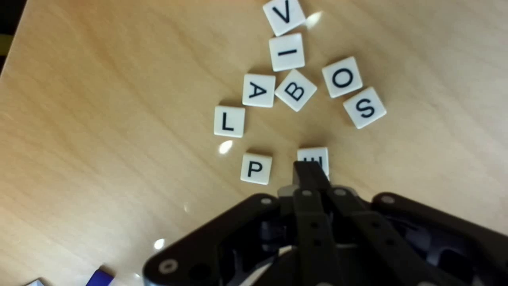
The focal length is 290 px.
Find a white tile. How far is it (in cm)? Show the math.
Location: (295, 90)
Edges: (283, 80), (307, 100)
Size in pixels = √((307 - 283)² + (100 - 80)²) = 31 px
True size ≈ 1.9 cm
Depth = focal length · true size / size in pixels = 290 · 1.9 / 31 = 17.8 cm
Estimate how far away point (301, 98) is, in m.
0.173
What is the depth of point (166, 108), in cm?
18.9
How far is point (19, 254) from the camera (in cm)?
23.9
